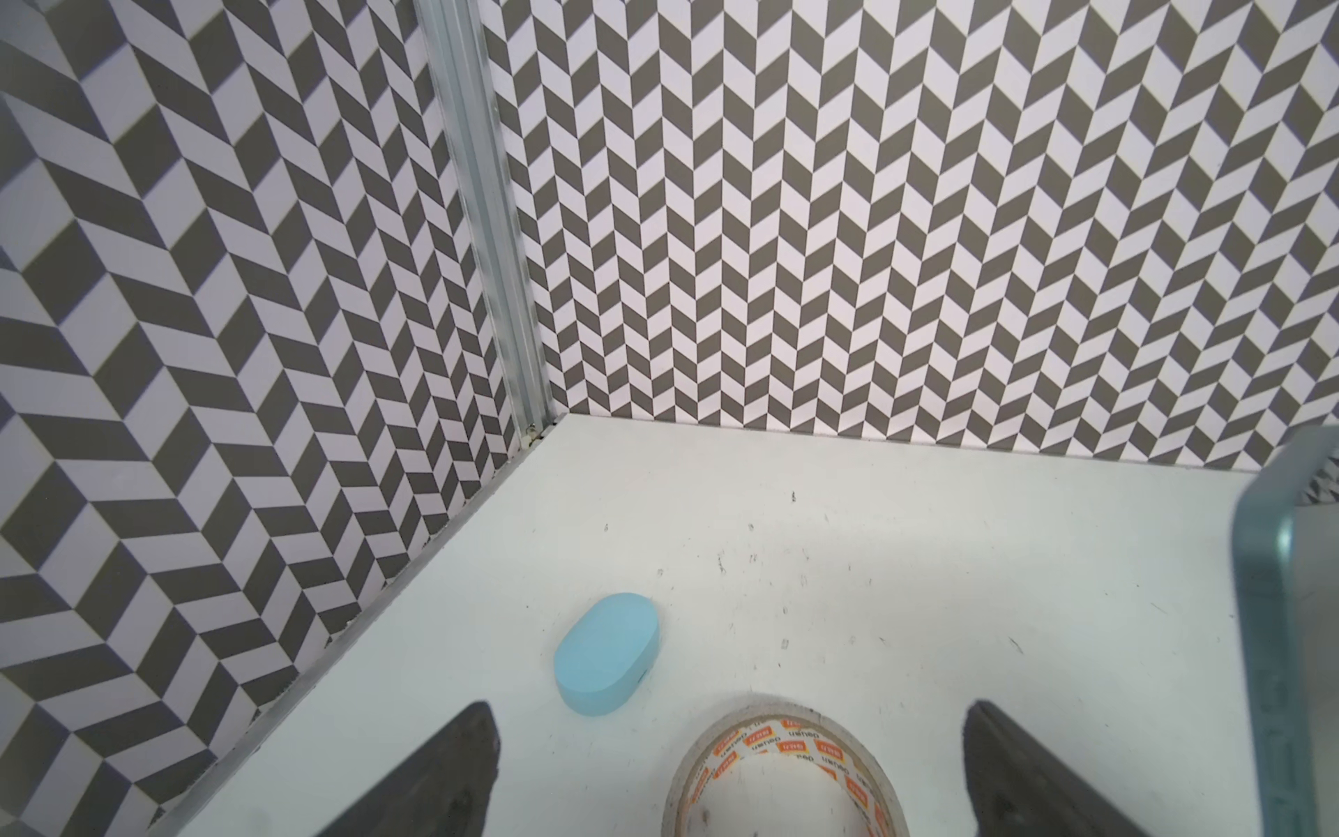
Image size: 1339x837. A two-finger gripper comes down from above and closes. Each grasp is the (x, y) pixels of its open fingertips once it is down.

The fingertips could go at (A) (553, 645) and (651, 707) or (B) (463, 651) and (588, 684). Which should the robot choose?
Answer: A

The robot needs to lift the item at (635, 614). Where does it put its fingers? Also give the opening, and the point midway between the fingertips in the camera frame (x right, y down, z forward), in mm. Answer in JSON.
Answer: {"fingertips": [[547, 647], [671, 693]], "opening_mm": 76, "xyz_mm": [-61, 107, 250]}

